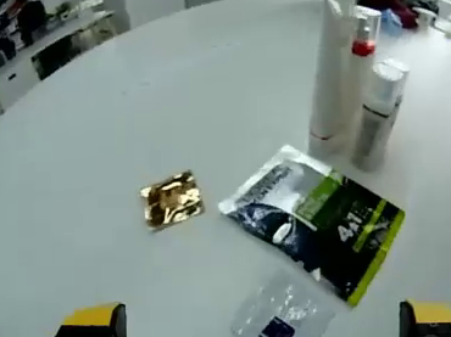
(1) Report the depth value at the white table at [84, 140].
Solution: 35.2 centimeters.
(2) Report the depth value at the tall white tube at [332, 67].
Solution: 19.8 centimeters.
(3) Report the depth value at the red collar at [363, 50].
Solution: 21.5 centimeters.
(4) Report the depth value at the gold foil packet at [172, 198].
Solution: 26.9 centimeters.
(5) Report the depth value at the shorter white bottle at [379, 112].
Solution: 21.4 centimeters.
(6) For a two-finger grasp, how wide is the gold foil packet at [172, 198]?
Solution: 6.5 centimeters.
